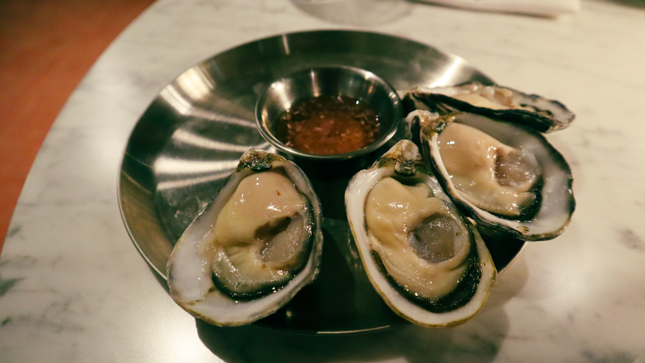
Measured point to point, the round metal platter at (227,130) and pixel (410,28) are sixteen centimetres apart.
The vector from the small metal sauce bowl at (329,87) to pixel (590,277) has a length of fifteen centimetres.
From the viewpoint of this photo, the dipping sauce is twenty-two centimetres away.
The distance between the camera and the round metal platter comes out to twenty-two centimetres.
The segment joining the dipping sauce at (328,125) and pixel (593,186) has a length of thirteen centimetres.
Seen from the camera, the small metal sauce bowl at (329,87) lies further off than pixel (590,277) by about five centimetres.
